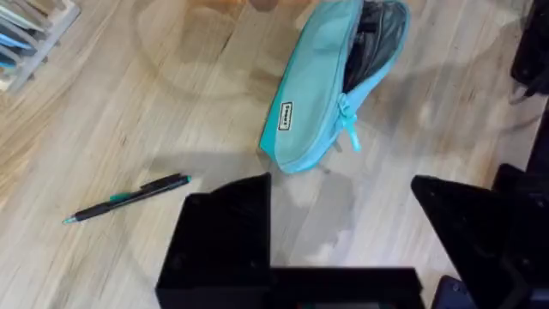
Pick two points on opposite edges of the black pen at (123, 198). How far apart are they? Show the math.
Actual size ≈ 14.5 cm
Opposite edges: (64, 220), (189, 175)
Apparent size = √((189 − 64)² + (220 − 175)²) = 133 px
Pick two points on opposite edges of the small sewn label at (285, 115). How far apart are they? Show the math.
Actual size ≈ 3.2 cm
Opposite edges: (284, 129), (286, 102)
Apparent size = √((286 − 284)² + (129 − 102)²) = 27 px
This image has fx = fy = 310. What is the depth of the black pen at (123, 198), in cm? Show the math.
Distance = focal length × actual size ÷ apparent size = 310 × 14.5 ÷ 133 = 33.8 cm
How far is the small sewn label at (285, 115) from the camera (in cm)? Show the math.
Distance = focal length × actual size ÷ apparent size = 310 × 3.2 ÷ 27 = 36.7 cm
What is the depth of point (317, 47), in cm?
34.0
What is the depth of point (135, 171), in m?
0.368
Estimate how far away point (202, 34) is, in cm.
39.5
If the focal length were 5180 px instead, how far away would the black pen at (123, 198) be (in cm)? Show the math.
Distance = focal length × actual size ÷ apparent size = 5180 × 14.5 ÷ 133 = 564.7 cm
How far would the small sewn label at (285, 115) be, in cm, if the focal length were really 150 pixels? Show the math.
Distance = focal length × actual size ÷ apparent size = 150 × 3.2 ÷ 27 = 17.8 cm
